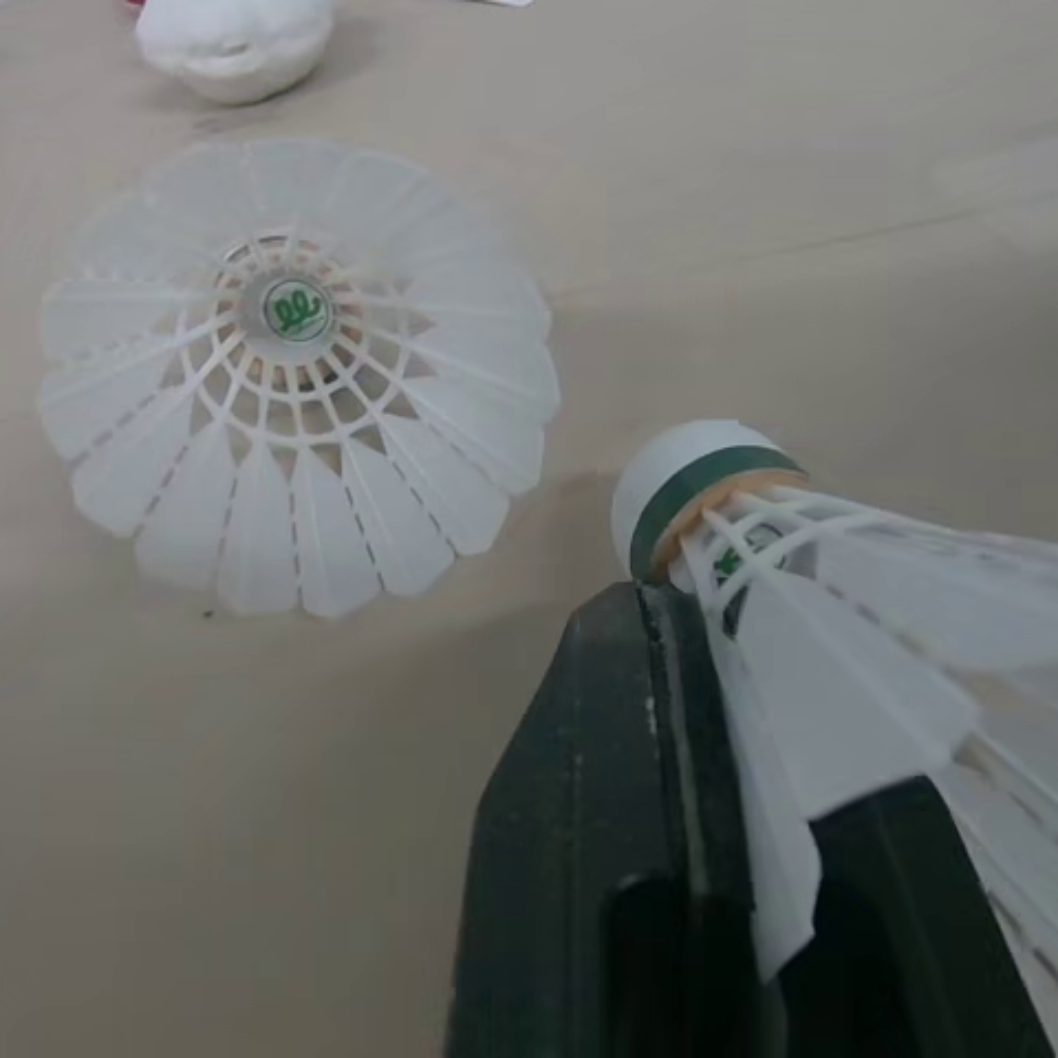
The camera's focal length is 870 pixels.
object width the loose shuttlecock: 7 cm
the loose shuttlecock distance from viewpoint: 14 cm
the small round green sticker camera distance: 14 cm
